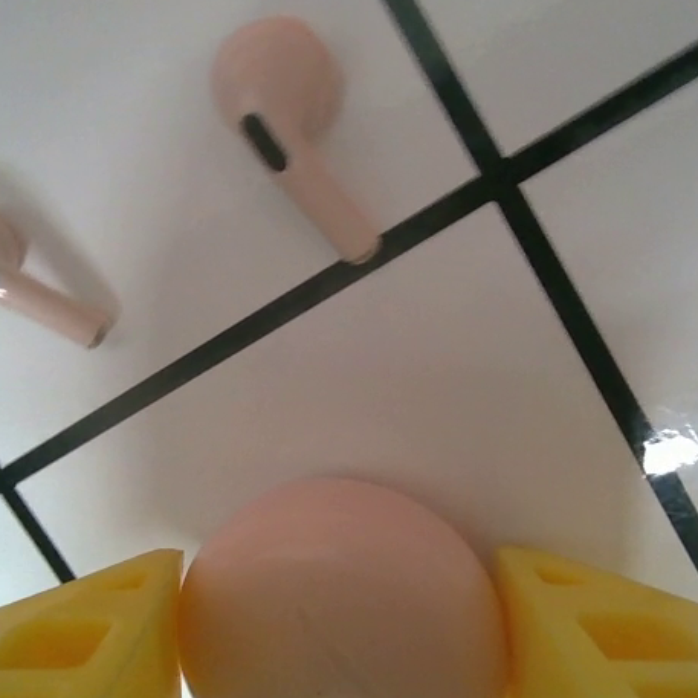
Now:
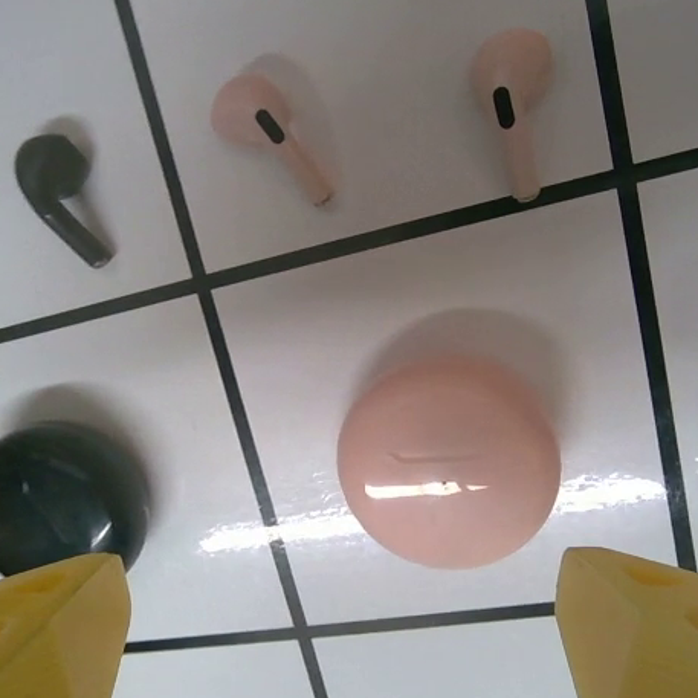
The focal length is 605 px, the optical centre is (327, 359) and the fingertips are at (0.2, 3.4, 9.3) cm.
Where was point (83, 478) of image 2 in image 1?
out of view
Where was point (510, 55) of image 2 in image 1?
[254, 68]
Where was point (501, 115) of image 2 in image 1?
[268, 154]
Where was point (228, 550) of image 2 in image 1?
out of view
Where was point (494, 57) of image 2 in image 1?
[230, 78]
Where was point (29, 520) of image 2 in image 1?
out of view
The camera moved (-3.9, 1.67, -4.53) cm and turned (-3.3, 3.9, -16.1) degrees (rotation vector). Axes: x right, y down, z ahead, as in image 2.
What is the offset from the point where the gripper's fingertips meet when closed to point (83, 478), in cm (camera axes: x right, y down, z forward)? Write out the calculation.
Same point in image 1: out of view, so can't triangulate
Estimated depth ~ 15.9 cm
Right of the camera = (x - centre x) * depth / focal length = (83 - 327) * 15.9 / 605 = -6.4 cm
Down from the camera = (y - centre y) * depth / focal length = (478 - 359) * 15.9 / 605 = 3.1 cm
From the fingertips = (right, down, depth) - fingertips = (-6.4, 3.1, 15.9) - (0.2, 3.4, 9.3) = (-6.6, -0.3, 6.6) cm
Would the fingertips close on that exact spot? no
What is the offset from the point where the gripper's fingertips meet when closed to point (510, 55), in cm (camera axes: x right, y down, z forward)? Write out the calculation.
Same point in image 1: (254, 68)
Lens distortion: small
Corrected for the turn = (254, 68) rotated by (3.3, -3.9, 16.1) degrees = (302, 7)
Parallax in x = 302 - 510 = -208 px
Pixels from centre = 302 - 327 = -25 px
Depth = (focal length * move right - pixels from centre * move ahead) / parallax = (605 * (-3.9) - (-25) * (-4.53)) / (-208) = (-2359.5 - 113.25) / (-208) = -2472.75 / (-208) = 11.9 cm
Right of the camera = (x - centre x) * depth / focal length = (510 - 327) * 11.9 / 605 = 3.6 cm
Down from the camera = (y - centre y) * depth / focal length = (55 - 359) * 11.9 / 605 = -6.0 cm
From the fingertips = (right, down, depth) - fingertips = (3.6, -6.0, 11.9) - (0.2, 3.4, 9.3) = (3.4, -9.4, 2.6) cm
Would the fingertips close on that exact spot? no
